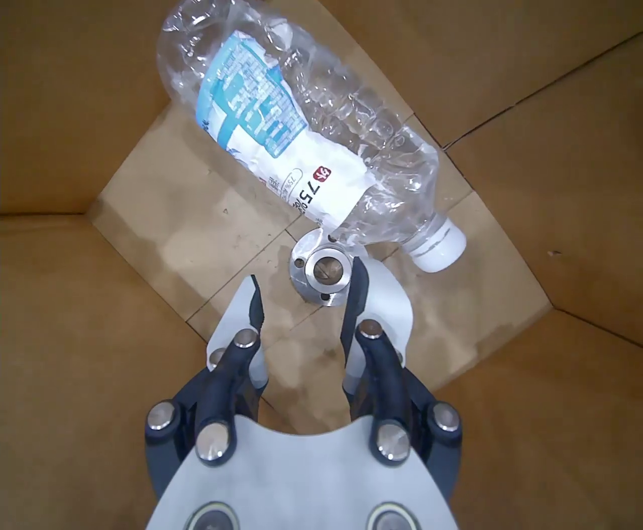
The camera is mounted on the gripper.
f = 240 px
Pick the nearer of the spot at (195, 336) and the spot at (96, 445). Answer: The spot at (96, 445)
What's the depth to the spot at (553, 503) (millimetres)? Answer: 93 millimeters
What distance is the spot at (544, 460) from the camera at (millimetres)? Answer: 110 millimeters
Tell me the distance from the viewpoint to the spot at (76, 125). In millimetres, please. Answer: 118 millimeters
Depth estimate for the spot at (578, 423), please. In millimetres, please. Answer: 111 millimeters
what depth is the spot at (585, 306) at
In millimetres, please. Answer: 135 millimeters
